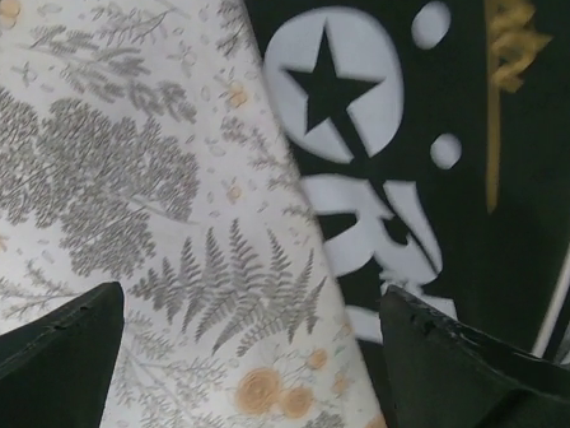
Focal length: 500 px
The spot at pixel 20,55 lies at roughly 0.271 meters from the camera.
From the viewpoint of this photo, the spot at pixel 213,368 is 0.362 meters away.
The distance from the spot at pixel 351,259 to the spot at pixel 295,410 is 0.137 meters.
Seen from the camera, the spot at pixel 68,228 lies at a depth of 0.297 meters.
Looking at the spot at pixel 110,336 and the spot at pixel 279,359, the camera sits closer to the spot at pixel 110,336.
